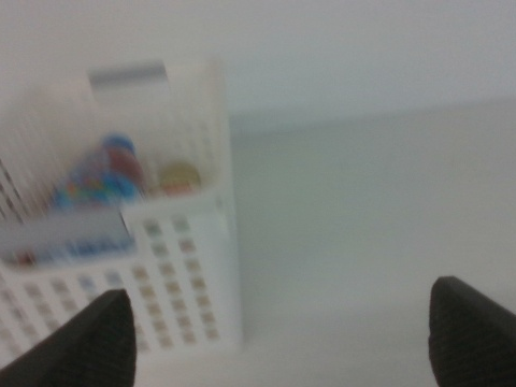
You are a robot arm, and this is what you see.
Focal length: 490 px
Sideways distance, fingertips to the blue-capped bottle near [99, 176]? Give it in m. left: 0.13 meters
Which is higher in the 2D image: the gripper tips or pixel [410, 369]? the gripper tips
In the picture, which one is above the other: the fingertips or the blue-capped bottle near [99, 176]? the blue-capped bottle near [99, 176]
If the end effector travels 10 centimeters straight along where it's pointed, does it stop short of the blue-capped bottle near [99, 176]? yep
